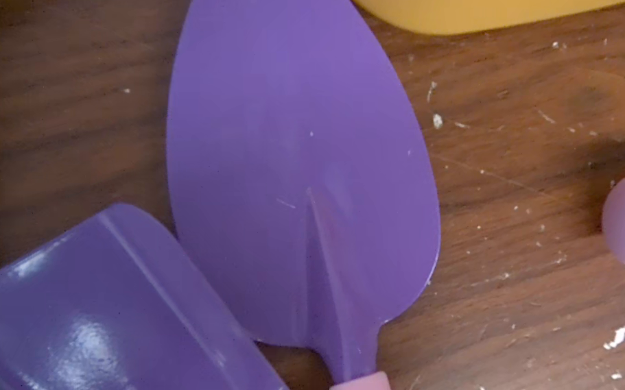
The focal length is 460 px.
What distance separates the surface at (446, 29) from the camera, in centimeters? Close to 13.4 cm.
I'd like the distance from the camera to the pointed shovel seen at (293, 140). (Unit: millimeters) It's roughly 135 mm from the lens.
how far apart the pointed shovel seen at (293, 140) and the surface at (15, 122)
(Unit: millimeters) It's about 69 mm.
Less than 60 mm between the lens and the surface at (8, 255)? no
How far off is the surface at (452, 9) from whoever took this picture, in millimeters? 122 mm.
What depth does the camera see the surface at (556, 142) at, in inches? Its depth is about 5.7 in.
